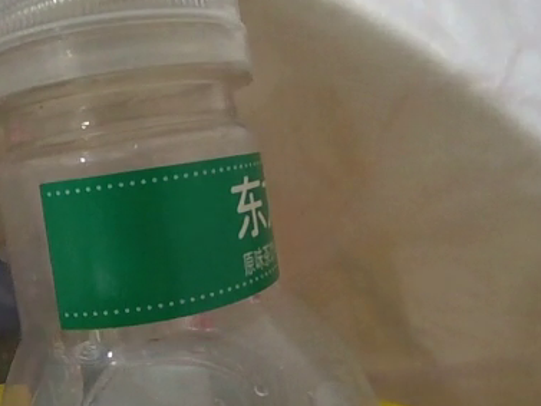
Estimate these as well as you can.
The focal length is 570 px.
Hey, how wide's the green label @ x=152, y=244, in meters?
In reality, the green label @ x=152, y=244 is 0.019m wide.
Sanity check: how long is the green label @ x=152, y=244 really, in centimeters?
Along its longest axis, the green label @ x=152, y=244 measures 3.2cm.
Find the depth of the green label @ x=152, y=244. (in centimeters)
The green label @ x=152, y=244 sits 7.2cm from the camera.
